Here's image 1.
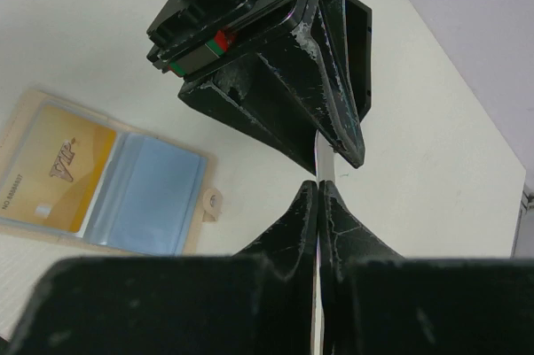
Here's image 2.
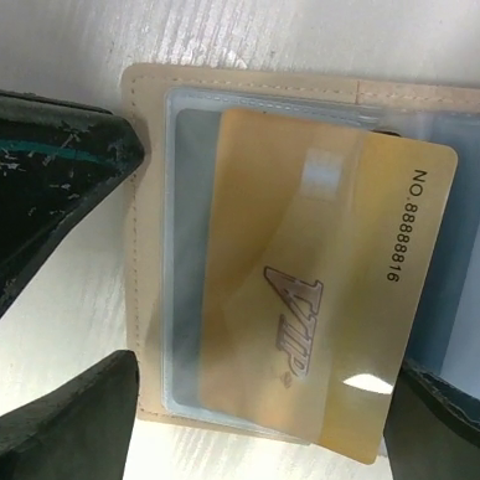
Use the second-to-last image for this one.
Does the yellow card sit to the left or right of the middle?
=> Left
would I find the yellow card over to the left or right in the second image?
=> Right
